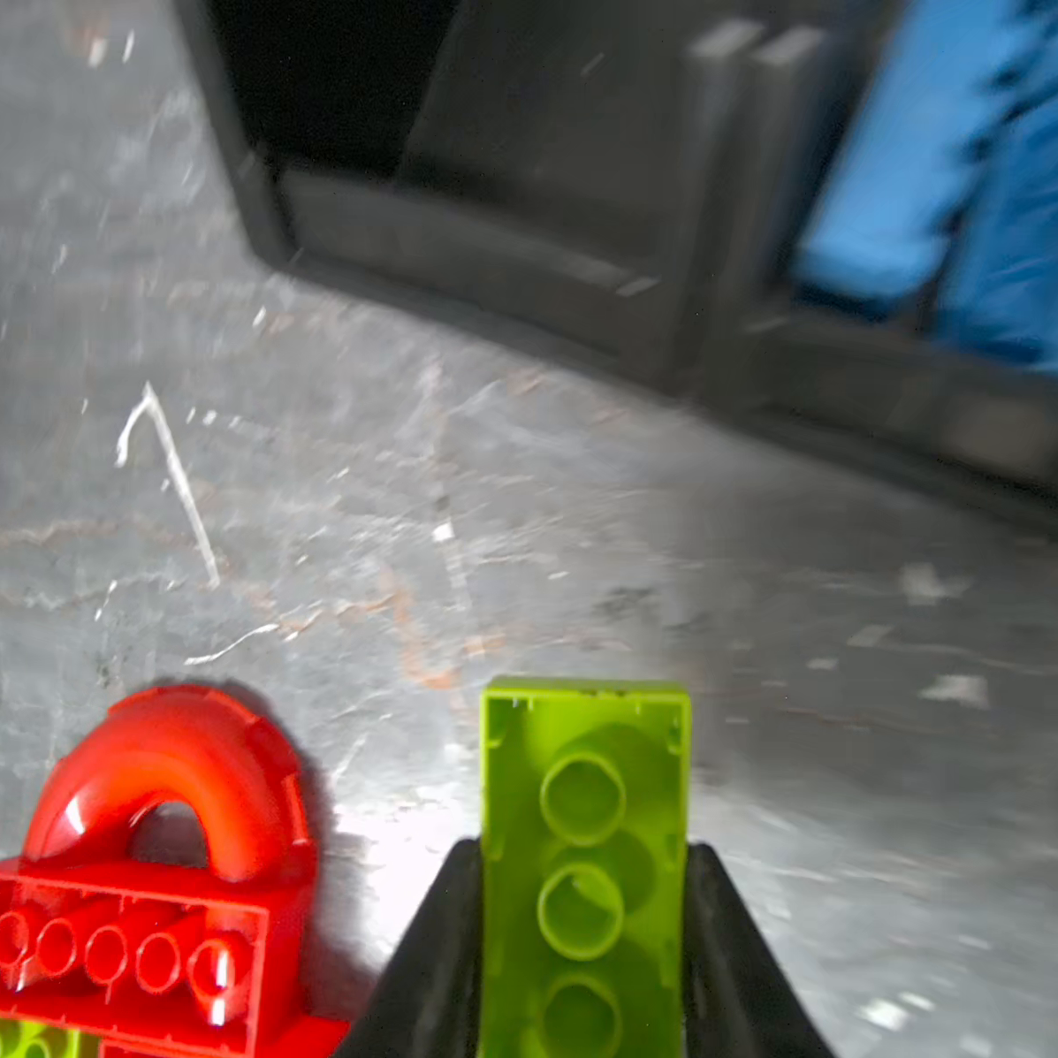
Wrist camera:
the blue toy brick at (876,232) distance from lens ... 0.121 m
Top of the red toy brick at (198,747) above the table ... 0.017 m
